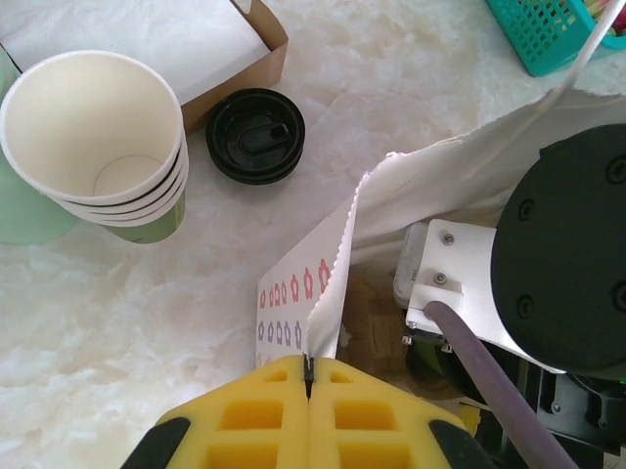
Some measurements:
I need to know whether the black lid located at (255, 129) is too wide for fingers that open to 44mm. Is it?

Yes

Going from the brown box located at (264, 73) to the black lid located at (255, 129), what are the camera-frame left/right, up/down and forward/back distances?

8mm left, then 56mm down, then 5mm back

